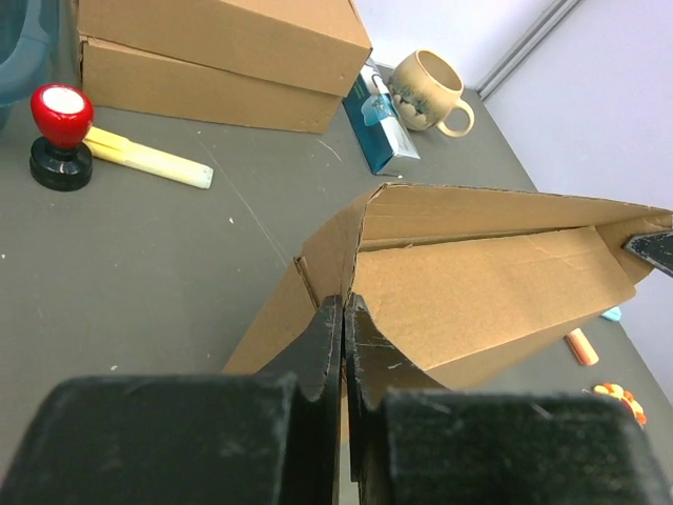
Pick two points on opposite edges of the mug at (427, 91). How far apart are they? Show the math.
Actual size ≈ 13.0 cm
Edge pixels: (409, 55), (450, 137)
Apparent size = sqrt((450 - 409)^2 + (137 - 55)^2) = 92 px
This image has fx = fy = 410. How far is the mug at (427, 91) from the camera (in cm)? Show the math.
Depth = focal length * actual size / apparent size = 410 * 13.0 / 92 = 57.9 cm
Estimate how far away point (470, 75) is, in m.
0.83
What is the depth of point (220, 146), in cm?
42.0
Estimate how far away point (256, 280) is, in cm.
36.3
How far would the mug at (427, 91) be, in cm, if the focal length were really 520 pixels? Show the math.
Depth = focal length * actual size / apparent size = 520 * 13.0 / 92 = 73.5 cm
